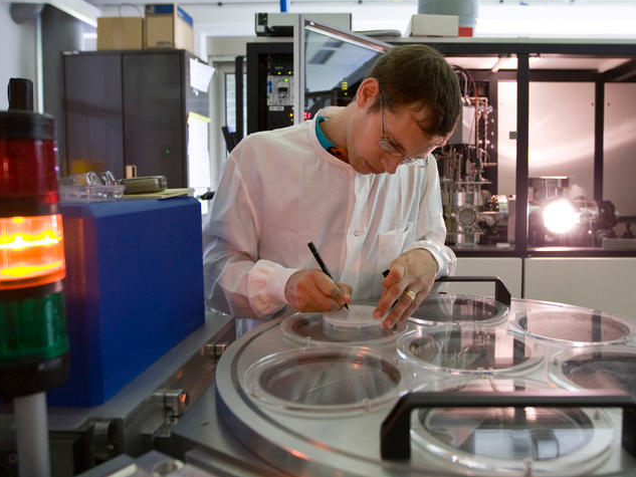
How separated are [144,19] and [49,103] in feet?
3.33

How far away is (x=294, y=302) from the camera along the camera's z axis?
92cm

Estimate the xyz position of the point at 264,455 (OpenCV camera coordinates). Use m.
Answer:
(-0.05, 0.20, 0.49)

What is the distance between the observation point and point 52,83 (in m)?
4.11

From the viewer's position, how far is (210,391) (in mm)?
660

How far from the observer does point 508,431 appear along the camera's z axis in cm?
49

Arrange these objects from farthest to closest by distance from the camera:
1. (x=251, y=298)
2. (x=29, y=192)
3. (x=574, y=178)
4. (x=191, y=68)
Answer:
(x=191, y=68), (x=574, y=178), (x=251, y=298), (x=29, y=192)

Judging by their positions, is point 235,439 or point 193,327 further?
point 193,327

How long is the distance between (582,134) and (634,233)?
647 millimetres

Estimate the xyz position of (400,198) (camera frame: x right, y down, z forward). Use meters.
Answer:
(0.23, -0.11, 1.39)

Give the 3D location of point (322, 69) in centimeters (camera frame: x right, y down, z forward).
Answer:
(2, -75, 221)

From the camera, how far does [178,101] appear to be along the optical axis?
3889 mm

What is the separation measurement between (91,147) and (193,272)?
3.68 meters

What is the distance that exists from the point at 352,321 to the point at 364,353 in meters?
0.13

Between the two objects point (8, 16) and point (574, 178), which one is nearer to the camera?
point (574, 178)

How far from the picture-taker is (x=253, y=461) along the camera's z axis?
19.5 inches

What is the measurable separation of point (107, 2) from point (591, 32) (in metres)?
4.28

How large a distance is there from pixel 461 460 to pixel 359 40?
6.50 feet

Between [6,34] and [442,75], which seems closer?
[442,75]

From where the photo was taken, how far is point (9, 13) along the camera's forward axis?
4078mm

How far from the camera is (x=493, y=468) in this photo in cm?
42

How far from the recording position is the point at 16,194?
16.7 inches

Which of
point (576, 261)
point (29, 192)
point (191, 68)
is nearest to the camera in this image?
point (29, 192)
